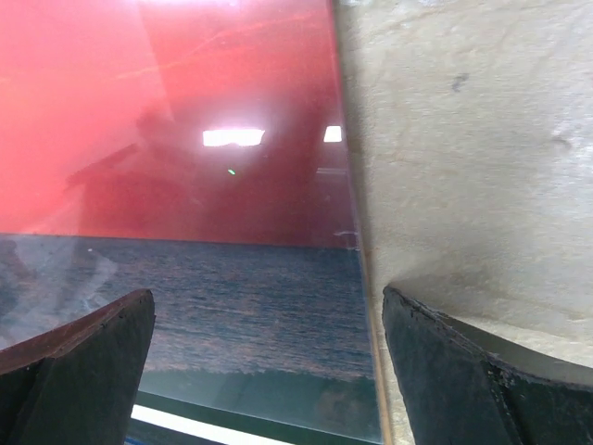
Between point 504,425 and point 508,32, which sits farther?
point 508,32

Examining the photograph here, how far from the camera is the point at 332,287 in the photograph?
16.0 centimetres

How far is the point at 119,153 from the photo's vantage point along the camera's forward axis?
15.9 cm

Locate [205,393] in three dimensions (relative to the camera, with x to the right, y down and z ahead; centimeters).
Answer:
(-5.4, 10.0, 23.1)

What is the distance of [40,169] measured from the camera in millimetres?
178

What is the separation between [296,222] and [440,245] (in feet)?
0.16

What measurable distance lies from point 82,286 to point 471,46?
21.2 centimetres

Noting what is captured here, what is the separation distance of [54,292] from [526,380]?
9.48 inches

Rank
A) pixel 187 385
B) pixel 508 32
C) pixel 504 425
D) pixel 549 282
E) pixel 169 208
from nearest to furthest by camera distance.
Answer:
pixel 504 425
pixel 508 32
pixel 549 282
pixel 169 208
pixel 187 385

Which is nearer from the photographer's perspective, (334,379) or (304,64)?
(304,64)

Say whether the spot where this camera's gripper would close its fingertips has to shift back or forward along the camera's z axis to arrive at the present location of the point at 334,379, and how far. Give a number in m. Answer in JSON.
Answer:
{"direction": "forward", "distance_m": 0.040}

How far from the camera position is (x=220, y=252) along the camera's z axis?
169 mm

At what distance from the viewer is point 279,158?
5.45 inches

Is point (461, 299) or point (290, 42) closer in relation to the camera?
point (290, 42)

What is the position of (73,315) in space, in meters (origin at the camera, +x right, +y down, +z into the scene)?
(-0.134, 0.056, 0.232)

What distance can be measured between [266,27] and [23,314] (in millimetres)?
248

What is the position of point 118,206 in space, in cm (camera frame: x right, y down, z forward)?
(-7.9, -0.7, 17.4)

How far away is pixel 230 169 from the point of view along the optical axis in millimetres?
147

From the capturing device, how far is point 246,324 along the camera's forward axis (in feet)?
0.62

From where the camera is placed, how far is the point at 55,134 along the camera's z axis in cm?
16.5

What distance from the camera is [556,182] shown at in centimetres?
11.5

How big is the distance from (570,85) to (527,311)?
0.07 metres

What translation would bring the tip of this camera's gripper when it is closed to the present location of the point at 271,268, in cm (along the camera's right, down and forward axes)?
(0.1, -0.9, 1.7)

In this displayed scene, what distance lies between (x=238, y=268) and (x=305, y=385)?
7.2 cm

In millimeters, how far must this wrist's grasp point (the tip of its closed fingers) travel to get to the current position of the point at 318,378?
67

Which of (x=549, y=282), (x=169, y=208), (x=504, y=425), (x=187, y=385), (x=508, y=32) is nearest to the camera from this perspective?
(x=504, y=425)

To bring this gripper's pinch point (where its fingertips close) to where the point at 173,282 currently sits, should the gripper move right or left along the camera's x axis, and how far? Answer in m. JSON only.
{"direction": "left", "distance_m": 0.048}
